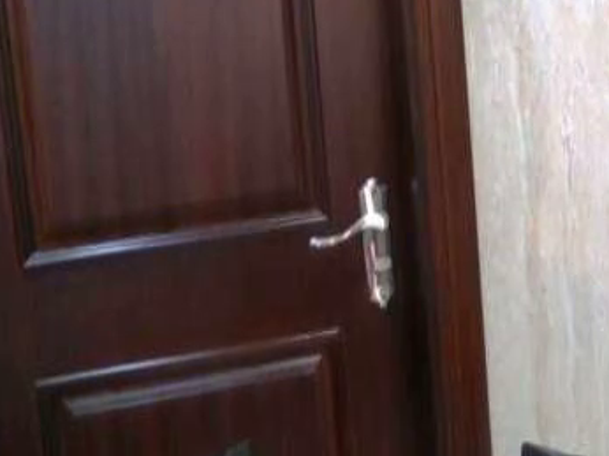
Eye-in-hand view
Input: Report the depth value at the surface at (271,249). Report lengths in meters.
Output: 0.858 m.
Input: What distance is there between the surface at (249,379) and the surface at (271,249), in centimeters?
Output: 15.0 cm.
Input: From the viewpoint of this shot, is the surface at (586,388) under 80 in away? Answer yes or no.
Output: Yes.
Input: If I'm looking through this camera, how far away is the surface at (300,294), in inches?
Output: 33.8 in.
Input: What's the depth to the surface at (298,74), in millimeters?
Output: 861 mm.
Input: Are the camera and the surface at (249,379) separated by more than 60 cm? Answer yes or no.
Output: Yes.
